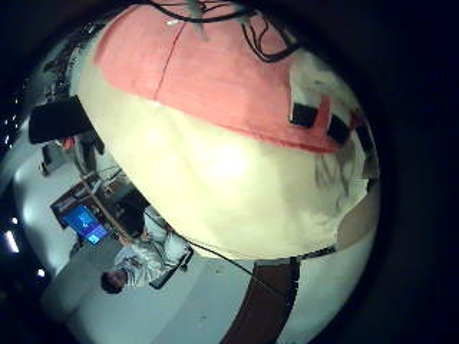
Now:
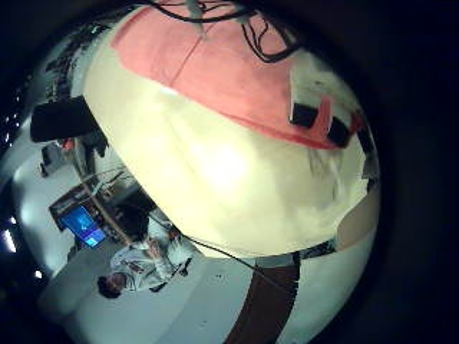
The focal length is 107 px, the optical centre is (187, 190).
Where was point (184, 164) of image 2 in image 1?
[175, 164]
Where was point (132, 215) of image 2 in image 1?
[131, 212]
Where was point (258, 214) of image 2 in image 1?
[255, 218]
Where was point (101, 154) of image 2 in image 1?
[100, 151]
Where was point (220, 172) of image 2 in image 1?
[213, 174]
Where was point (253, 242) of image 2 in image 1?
[249, 245]
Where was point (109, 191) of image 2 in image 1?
[110, 188]
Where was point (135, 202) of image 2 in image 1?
[136, 199]
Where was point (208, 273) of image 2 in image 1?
[208, 269]
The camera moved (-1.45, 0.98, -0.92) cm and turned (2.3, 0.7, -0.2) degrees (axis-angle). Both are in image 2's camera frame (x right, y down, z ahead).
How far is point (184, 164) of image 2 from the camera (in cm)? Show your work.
Match in image 1: (175, 164)
Lens distortion: small
With the camera's turn undone = (175, 164) rotated by (-2.3, -0.7, 0.2) degrees = (174, 168)
Shift in x = 174 − 184 = -10 px
Pixels from centre = 174 − 187 = -13 px
Depth = (focal length × move right − pixels from centre × move ahead) / shift = (107 × (-1.45) − (-13) × (-0.92)) / (-10) = (-155.15 − 11.96) / (-10) = -167.11 / (-10) = 16.7 cm
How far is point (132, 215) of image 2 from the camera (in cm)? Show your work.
Match in image 1: (131, 212)
Lens distortion: small
With the camera's turn undone = (131, 212) rotated by (-2.3, -0.7, 0.2) degrees = (129, 216)
Shift in x = 129 − 132 = -3 px, too small to triangulate
Estimated depth ≈ 174.5 cm
